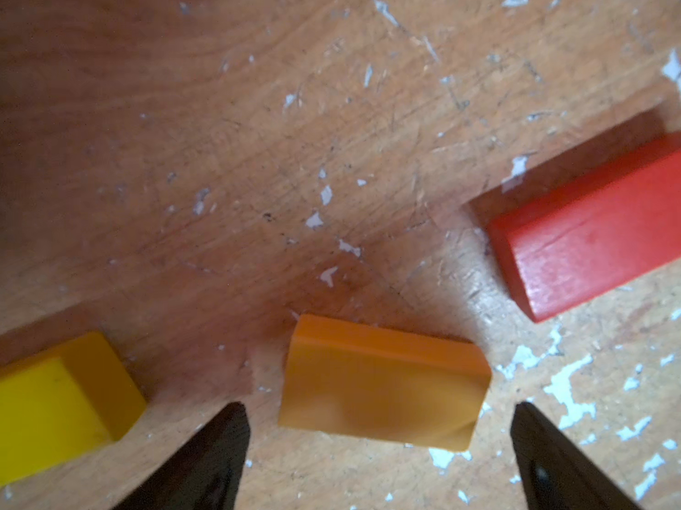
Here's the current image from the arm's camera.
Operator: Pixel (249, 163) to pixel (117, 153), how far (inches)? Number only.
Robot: 1.4
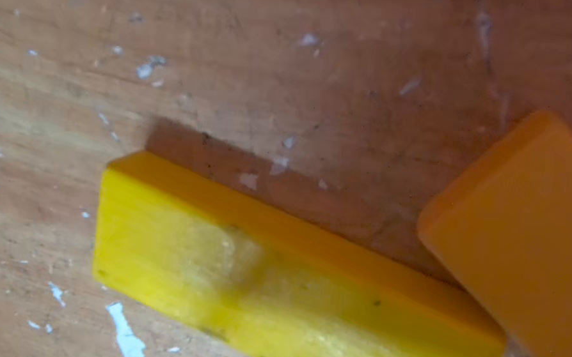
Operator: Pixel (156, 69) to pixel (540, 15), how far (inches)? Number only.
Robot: 3.2
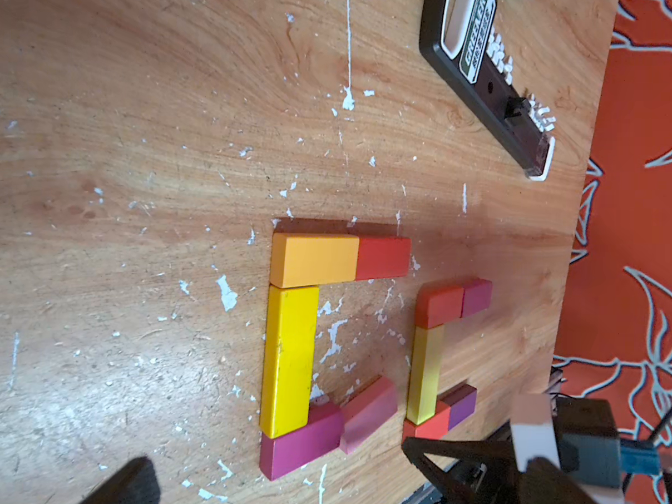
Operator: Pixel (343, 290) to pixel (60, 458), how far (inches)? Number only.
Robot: 7.0
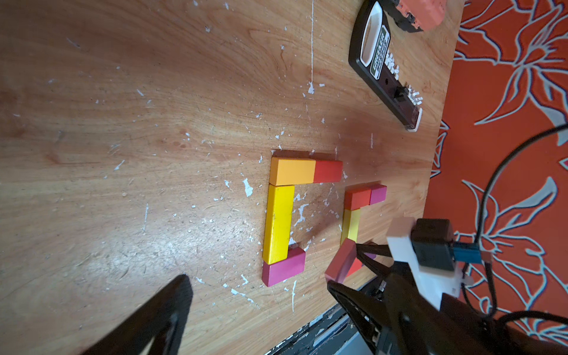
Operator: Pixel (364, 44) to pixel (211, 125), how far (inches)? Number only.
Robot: 9.4
